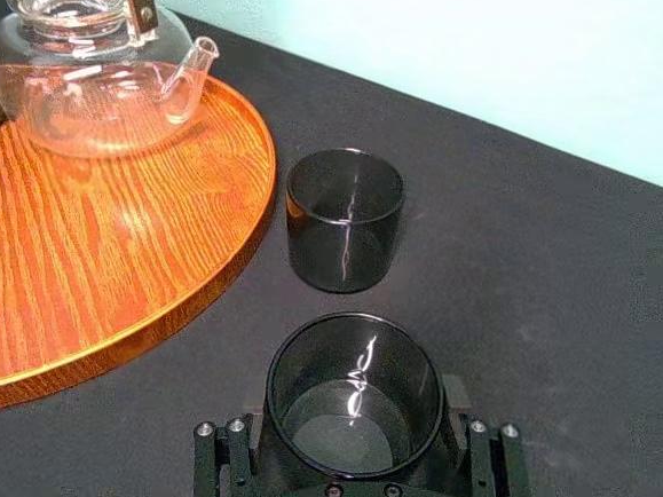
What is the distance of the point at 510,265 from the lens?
0.287m

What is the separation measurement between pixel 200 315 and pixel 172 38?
0.202 m

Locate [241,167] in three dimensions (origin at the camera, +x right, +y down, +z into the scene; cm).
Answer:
(-6.7, -6.0, 33.6)

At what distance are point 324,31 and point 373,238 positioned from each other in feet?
1.018

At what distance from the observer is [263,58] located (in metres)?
0.476

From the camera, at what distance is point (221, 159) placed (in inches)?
13.47

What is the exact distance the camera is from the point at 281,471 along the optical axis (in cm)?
18.5

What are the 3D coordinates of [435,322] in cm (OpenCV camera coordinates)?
(5.9, 4.2, 25.3)

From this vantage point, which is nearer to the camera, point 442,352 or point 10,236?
point 442,352

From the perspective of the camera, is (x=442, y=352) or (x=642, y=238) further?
(x=642, y=238)

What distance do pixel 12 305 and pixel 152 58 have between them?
17.8 cm

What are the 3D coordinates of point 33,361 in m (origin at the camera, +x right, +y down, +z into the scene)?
(-0.147, 0.056, 0.222)

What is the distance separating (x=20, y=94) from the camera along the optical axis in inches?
11.82

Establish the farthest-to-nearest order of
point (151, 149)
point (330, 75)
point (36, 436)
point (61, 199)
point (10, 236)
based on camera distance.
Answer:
point (330, 75) > point (151, 149) > point (61, 199) > point (10, 236) > point (36, 436)

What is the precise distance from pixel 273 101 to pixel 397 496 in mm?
363

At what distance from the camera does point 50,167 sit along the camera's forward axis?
0.329 m

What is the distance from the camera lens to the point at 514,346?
245 mm

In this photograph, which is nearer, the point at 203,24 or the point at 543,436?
the point at 543,436

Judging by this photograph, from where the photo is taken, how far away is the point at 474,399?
0.222 metres

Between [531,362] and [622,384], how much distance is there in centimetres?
4.7

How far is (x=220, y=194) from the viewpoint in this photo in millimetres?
316

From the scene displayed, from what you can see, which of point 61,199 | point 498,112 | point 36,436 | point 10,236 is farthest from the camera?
point 498,112

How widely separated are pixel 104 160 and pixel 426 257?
244mm
